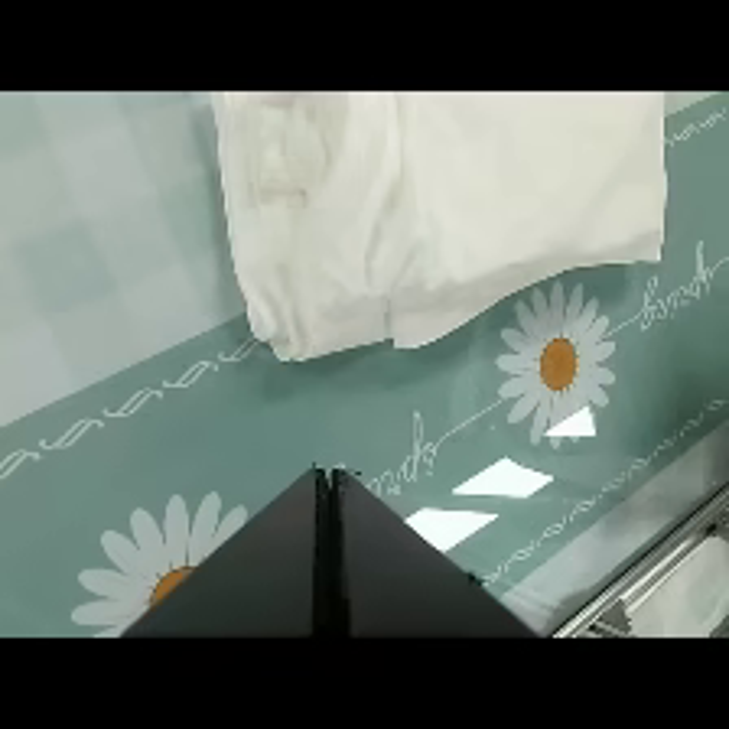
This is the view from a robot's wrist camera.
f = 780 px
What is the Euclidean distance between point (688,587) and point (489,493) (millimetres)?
240 mm

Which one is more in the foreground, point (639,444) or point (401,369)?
Point (401,369)

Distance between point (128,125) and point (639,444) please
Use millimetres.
443 mm

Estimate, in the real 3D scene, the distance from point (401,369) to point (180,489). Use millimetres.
157 mm

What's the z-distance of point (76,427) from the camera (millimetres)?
390 mm

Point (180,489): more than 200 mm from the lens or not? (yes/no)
Yes

